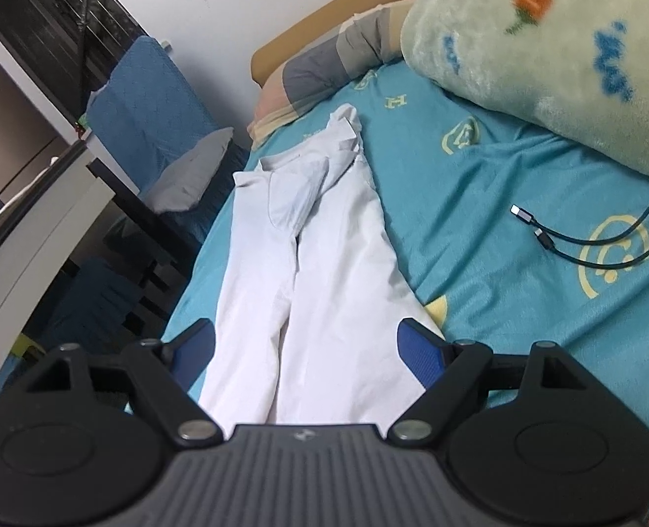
<question>How far is the spot at pixel (273, 370) from where the picture was taken?</question>
<answer>Approx. 328 mm</answer>
<question>How much distance lies between the spot at pixel (273, 370) and the spot at pixel (183, 251), point to point?</question>
<answer>Approx. 870 mm</answer>
<question>distance camera the spot at pixel (243, 217)</question>
<answer>Approx. 544 mm</answer>
<question>Which is more close to camera, the spot at pixel (24, 39) or the spot at pixel (183, 251)?</question>
<answer>The spot at pixel (183, 251)</answer>
